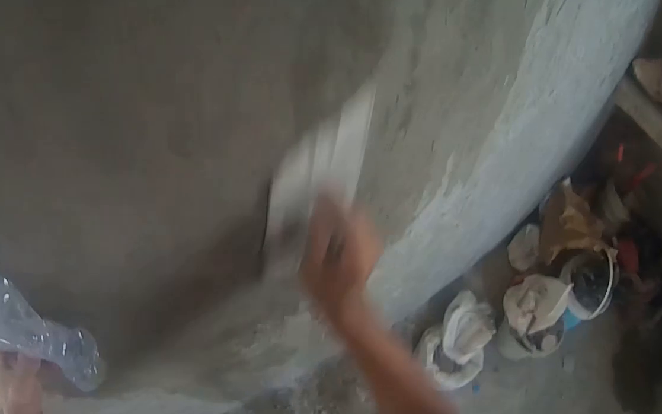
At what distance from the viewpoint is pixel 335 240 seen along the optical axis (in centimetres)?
32.7

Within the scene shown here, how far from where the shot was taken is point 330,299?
0.350 meters

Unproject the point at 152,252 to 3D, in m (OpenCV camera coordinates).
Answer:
(-0.149, 0.041, 0.280)

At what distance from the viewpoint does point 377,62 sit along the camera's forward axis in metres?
0.275

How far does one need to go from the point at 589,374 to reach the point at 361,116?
189.4cm

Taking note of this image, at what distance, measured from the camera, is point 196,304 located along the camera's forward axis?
37.7cm

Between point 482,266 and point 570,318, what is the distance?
1.797ft

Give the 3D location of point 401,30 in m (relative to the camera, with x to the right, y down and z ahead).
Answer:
(0.060, -0.138, 0.264)

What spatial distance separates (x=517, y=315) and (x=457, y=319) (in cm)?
26.0

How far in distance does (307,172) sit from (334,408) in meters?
1.267

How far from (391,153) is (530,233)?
1609 millimetres

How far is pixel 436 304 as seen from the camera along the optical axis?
4.878ft

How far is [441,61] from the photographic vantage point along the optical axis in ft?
1.062

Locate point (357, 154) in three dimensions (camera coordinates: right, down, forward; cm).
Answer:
(2.6, -4.9, 34.3)

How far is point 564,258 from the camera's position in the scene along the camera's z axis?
143.4 centimetres

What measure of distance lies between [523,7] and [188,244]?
44.3cm

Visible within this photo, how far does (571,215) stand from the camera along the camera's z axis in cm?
146.7

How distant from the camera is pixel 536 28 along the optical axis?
0.388m
